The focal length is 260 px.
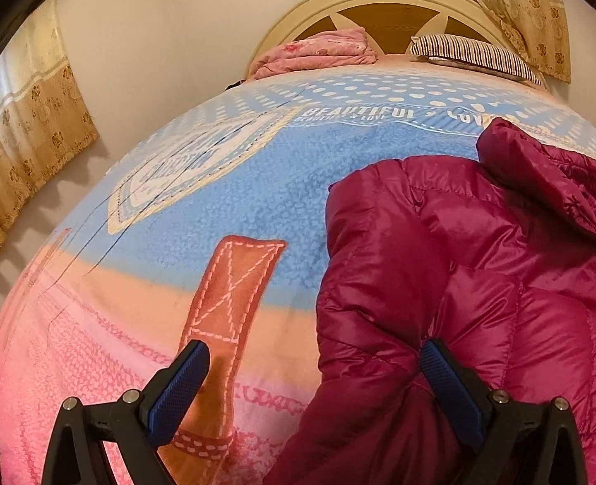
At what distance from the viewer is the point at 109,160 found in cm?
114.5

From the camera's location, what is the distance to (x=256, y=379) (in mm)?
104

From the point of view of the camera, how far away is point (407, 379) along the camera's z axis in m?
0.08

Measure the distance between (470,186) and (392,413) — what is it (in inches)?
4.67

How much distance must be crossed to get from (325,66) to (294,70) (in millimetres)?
134

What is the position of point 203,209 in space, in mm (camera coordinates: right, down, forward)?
(-84, -31, 215)

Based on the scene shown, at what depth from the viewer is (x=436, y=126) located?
0.825ft

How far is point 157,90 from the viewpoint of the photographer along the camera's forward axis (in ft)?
4.34

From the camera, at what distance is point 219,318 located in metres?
0.13

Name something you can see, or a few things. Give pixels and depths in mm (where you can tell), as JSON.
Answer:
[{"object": "curtains", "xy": [34, 115]}, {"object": "pillow", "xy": [472, 54]}, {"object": "folded blanket", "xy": [319, 52], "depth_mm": 853}, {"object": "rust-orange strap motif", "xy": [224, 306], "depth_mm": 138}, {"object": "bedspread", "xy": [227, 214], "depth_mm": 199}]

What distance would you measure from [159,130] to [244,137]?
1.881 ft

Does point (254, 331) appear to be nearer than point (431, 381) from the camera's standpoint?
No

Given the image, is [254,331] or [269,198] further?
[269,198]

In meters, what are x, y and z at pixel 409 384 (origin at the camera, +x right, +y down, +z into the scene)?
(0.040, 0.051, 0.077)

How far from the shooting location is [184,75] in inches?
58.67

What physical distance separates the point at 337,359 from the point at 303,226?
3.99 inches

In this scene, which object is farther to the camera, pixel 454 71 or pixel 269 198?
pixel 454 71

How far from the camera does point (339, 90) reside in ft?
1.49
